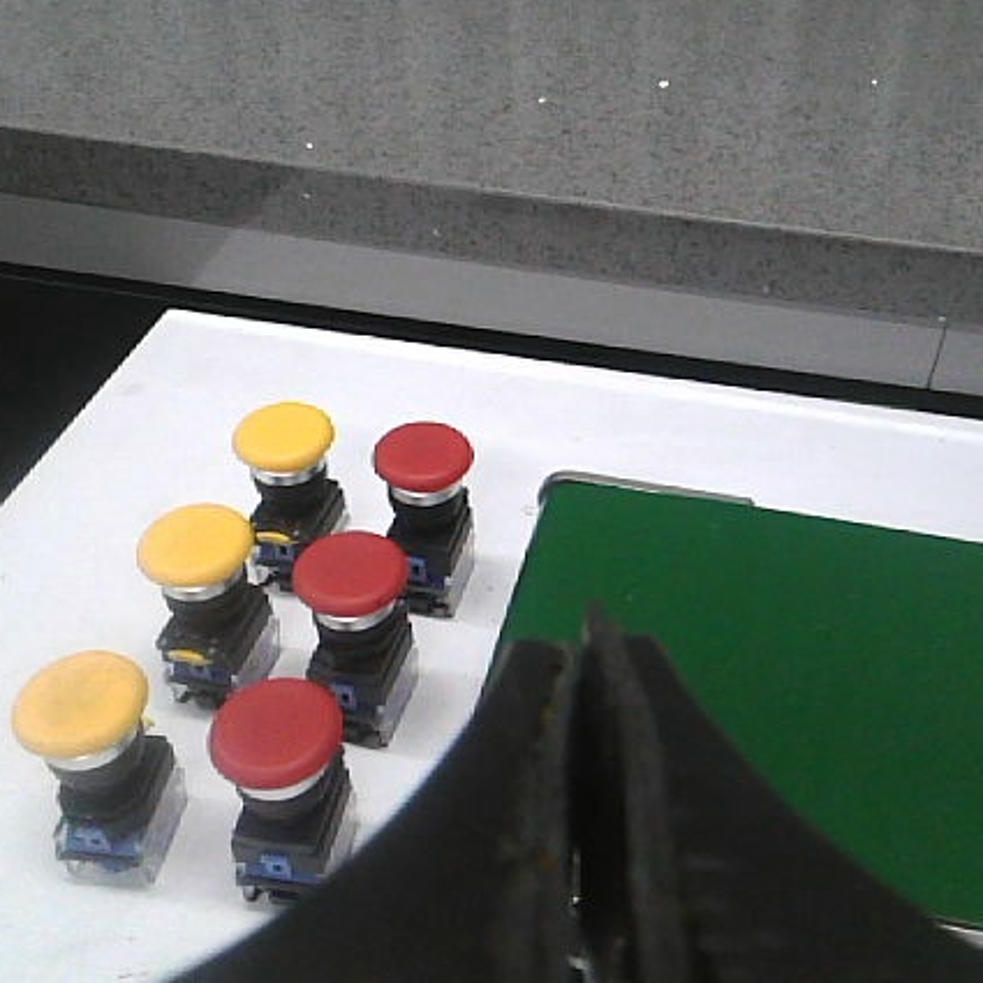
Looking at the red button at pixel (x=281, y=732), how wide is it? ~0.038 m
